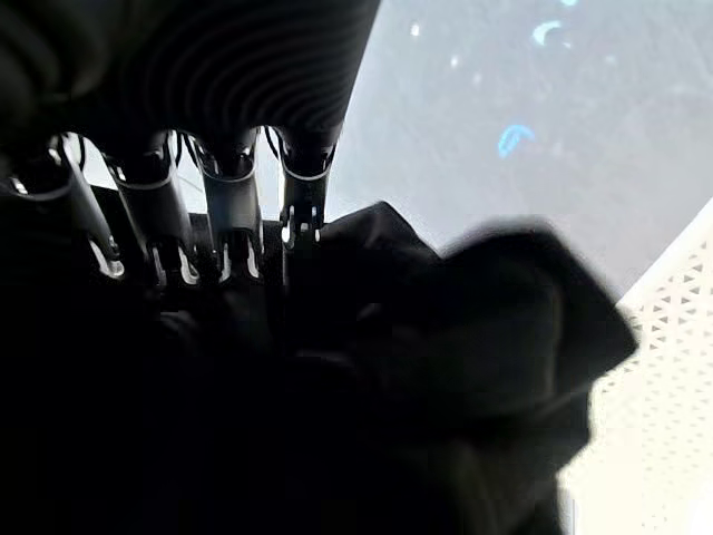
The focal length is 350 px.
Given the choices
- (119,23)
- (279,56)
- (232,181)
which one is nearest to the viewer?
(119,23)

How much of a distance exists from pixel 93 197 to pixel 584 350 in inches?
4.74

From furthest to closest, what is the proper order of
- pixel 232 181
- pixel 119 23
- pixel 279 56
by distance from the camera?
pixel 232 181, pixel 279 56, pixel 119 23

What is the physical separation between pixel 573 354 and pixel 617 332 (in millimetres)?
13

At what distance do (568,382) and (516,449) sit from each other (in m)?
0.020

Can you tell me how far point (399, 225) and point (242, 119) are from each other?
50mm

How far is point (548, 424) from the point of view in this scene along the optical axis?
3.39 inches

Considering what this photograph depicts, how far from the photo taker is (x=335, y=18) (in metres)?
0.063

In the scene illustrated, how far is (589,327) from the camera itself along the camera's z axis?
85 millimetres

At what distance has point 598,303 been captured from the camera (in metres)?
0.088

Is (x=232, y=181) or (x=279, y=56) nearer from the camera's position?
(x=279, y=56)

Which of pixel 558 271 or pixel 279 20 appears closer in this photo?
pixel 279 20

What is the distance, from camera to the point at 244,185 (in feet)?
0.313

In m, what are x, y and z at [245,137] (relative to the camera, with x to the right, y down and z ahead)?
(-0.022, -0.035, 0.084)

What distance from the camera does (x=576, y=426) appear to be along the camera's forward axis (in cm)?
8.8

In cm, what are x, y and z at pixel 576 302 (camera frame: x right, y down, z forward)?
(5.9, 0.4, 8.7)

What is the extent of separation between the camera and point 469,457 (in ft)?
0.260

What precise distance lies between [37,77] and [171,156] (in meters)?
0.024

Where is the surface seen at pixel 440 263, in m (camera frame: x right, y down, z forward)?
(0.027, -0.006, 0.094)

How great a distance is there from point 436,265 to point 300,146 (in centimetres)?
4.8

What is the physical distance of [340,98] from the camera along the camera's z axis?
0.082m

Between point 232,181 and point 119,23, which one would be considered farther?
point 232,181

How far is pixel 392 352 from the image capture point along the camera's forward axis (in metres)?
0.087
